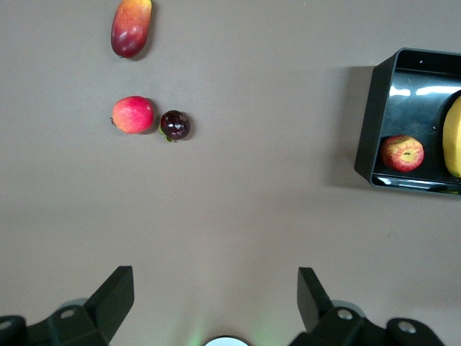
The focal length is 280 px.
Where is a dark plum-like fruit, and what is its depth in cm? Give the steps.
Position in the image: (175, 124)
Edge pixels: (175, 110), (175, 140)
Apparent size = 140 − 110 = 30 px
True size ≈ 5.9 cm
Depth = focal length × true size ÷ apparent size = 280 × 5.9 ÷ 30 = 55.1 cm
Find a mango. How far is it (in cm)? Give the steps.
Position in the image: (132, 18)
Edge pixels: (112, 25), (147, 30)
Apparent size = √((147 − 112)² + (30 − 25)²) = 35 px
True size ≈ 6.3 cm
Depth = focal length × true size ÷ apparent size = 280 × 6.3 ÷ 35 = 50.4 cm
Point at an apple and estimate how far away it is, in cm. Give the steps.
Position in the image: (402, 153)
Edge pixels: (402, 135), (402, 171)
Apparent size = 171 − 135 = 36 px
True size ≈ 7.2 cm
Depth = focal length × true size ÷ apparent size = 280 × 7.2 ÷ 36 = 56.0 cm
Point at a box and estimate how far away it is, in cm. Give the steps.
Position in the image: (415, 86)
Edge pixels: (406, 189), (420, 49)
Apparent size = √((420 − 406)² + (189 − 49)²) = 141 px
True size ≈ 28.7 cm
Depth = focal length × true size ÷ apparent size = 280 × 28.7 ÷ 141 = 57.0 cm
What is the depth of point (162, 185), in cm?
63.5
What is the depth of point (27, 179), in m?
0.645
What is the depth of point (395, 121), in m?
0.586
